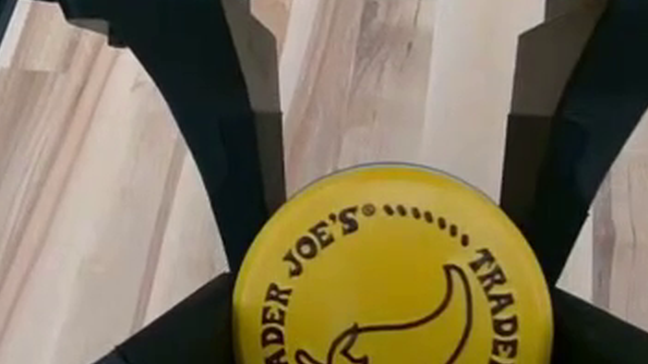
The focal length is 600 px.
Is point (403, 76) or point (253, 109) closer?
point (253, 109)

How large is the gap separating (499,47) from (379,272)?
0.951 feet

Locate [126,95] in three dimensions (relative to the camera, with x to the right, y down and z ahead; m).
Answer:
(-0.119, -0.052, 0.363)

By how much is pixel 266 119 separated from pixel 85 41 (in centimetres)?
30.3

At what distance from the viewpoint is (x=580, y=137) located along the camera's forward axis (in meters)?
0.108

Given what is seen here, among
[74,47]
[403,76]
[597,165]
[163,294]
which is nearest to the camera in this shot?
[597,165]

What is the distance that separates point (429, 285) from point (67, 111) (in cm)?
32.9

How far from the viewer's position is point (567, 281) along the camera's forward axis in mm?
292

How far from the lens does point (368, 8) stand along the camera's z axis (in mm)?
367

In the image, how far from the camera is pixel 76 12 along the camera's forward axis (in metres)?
0.100

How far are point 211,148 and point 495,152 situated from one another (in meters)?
0.238

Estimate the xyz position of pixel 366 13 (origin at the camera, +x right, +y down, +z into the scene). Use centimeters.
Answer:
(2.6, -10.1, 36.6)

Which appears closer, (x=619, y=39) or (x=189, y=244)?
(x=619, y=39)

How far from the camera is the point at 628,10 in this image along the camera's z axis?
0.094 meters

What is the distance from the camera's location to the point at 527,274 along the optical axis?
0.086 meters

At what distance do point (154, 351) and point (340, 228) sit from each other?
32mm

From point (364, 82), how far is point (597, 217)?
0.477 feet

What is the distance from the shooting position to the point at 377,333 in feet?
0.284

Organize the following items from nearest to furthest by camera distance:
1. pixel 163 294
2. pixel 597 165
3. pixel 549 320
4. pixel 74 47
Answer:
pixel 549 320
pixel 597 165
pixel 163 294
pixel 74 47

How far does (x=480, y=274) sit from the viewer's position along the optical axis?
8.6cm

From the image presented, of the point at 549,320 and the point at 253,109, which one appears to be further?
the point at 253,109

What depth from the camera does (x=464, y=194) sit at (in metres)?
0.089

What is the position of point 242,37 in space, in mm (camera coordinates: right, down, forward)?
(-15, -26, 110)
